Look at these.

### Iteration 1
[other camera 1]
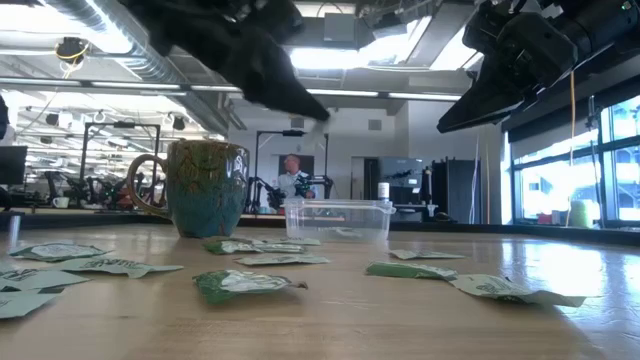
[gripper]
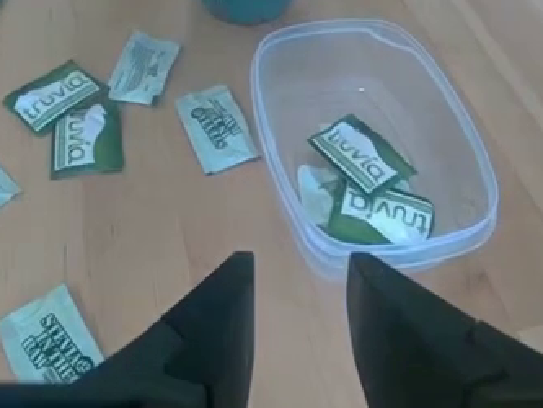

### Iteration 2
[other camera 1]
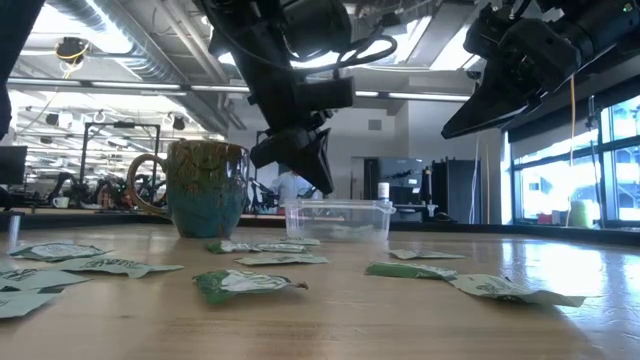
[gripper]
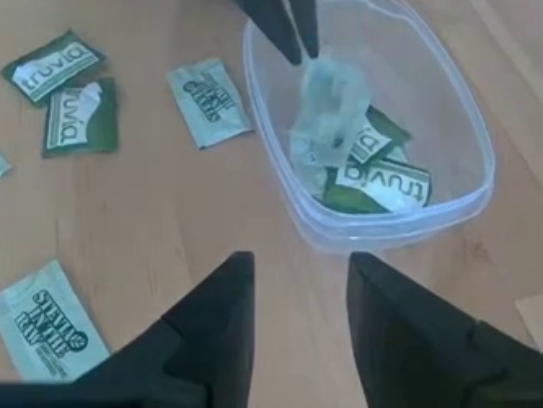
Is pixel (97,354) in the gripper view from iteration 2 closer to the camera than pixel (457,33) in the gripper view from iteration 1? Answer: Yes.
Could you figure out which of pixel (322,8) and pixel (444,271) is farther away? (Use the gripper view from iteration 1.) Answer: Pixel (322,8).
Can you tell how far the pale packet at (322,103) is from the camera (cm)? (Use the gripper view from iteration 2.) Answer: 28.6 cm.
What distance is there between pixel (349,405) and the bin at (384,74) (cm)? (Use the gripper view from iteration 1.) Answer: 19.0 cm.
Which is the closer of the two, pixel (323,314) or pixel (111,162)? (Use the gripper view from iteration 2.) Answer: Pixel (323,314).
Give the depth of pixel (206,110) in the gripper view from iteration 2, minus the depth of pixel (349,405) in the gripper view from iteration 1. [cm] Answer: 7.4 cm.
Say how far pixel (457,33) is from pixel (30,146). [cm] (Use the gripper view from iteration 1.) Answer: 28.9 cm.
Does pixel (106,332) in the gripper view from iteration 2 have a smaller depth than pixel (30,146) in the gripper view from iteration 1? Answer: Yes.
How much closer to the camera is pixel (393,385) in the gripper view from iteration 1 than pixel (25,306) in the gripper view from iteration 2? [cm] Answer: 14.8 cm.
